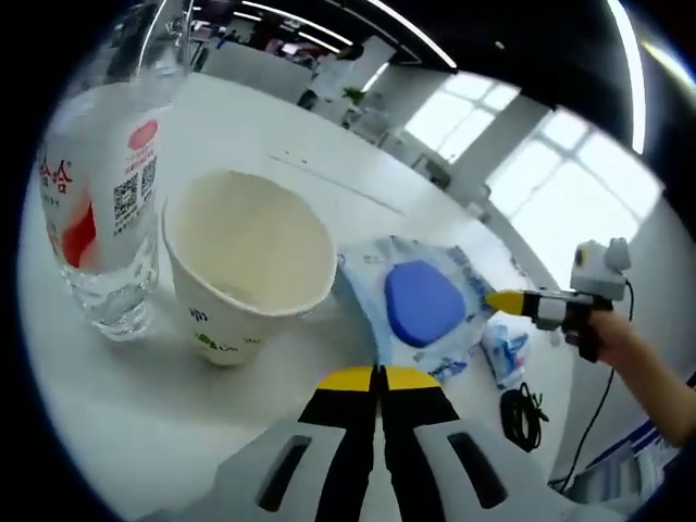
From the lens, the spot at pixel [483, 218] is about 2.42 m away.
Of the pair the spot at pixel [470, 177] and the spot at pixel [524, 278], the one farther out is the spot at pixel [470, 177].
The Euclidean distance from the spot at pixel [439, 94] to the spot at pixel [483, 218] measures 2.69 m.
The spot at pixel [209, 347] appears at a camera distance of 0.08 m.
